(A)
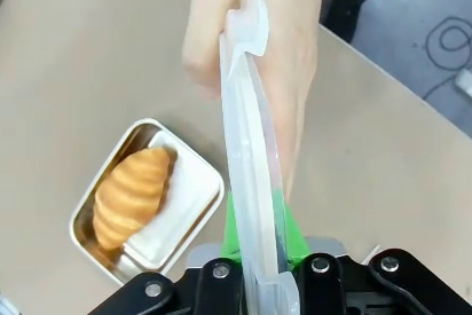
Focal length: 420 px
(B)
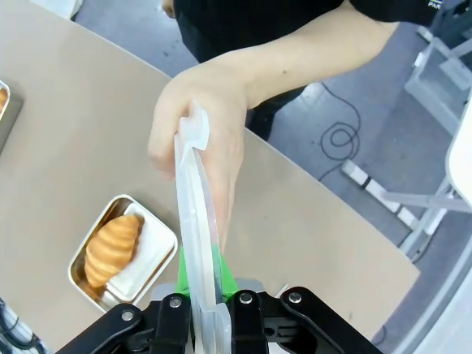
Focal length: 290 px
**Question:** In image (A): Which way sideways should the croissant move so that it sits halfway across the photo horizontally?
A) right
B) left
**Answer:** A)

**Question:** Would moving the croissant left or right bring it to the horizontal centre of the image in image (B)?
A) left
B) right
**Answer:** B)

